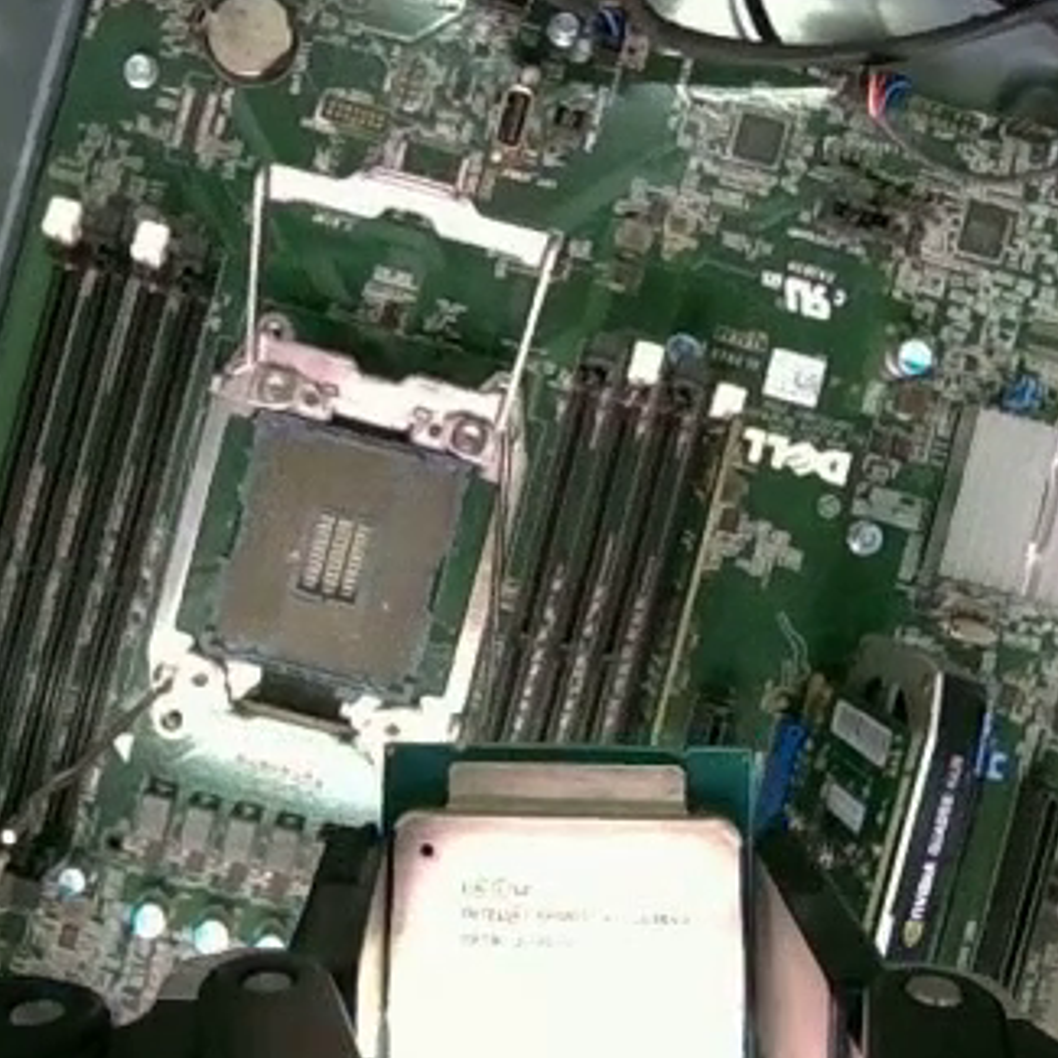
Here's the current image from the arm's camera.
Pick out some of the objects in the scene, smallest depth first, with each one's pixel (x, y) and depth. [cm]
- black RAM slot: [151, 470]; 30.0 cm
- metal CPU socket: [343, 548]; 30.1 cm
- black RAM slot: [616, 558]; 30.2 cm
- black RAM slot: [584, 506]; 30.2 cm
- black RAM slot: [502, 685]; 30.3 cm
- black RAM slot: [626, 682]; 30.3 cm

